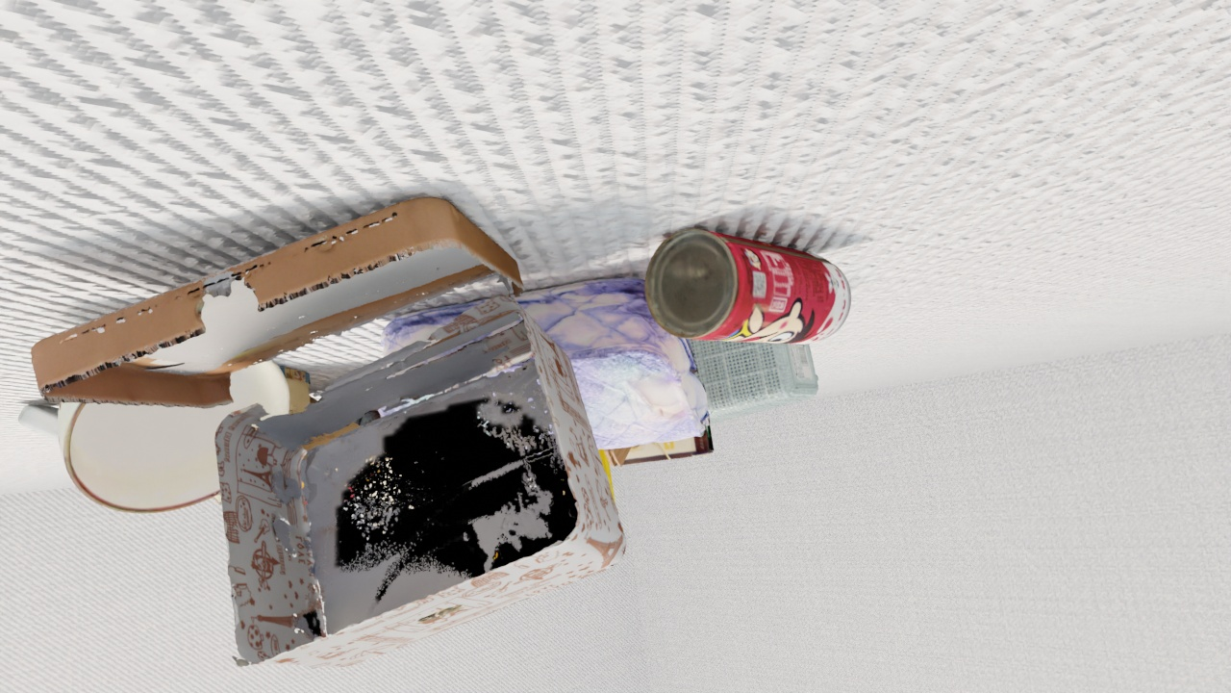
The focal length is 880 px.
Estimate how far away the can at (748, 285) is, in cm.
47.0
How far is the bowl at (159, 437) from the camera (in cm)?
48.1
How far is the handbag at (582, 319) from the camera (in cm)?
56.2
